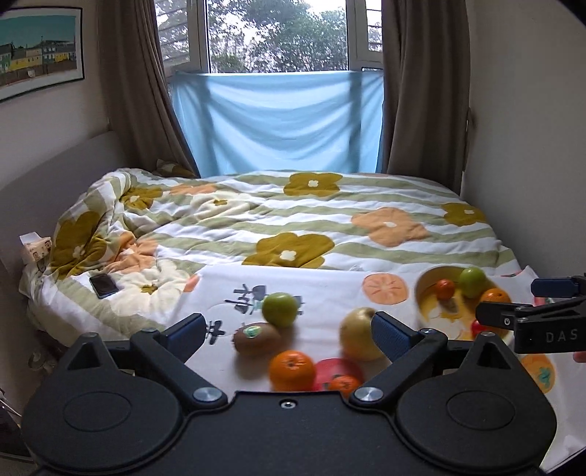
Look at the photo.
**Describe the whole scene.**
Black gripper parts reach over a pale surface with round fruits or vegetables in green, orange, red, yellow and brown, with more in a bowl on the right. Behind it is a bed with a flowered, striped cover. A window at the back has dark curtains at the sides and a light blue cloth over its lower part.

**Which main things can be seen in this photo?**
A bed, a window, curtains, a framed picture, a phone, a bowl, several round fruits or vegetables and black gripper parts are in view.

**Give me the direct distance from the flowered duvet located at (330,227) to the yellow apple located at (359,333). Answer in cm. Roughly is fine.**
66

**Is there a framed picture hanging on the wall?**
Yes, a framed picture hangs on the left wall.

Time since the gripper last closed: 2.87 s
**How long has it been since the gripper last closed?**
2.87 s

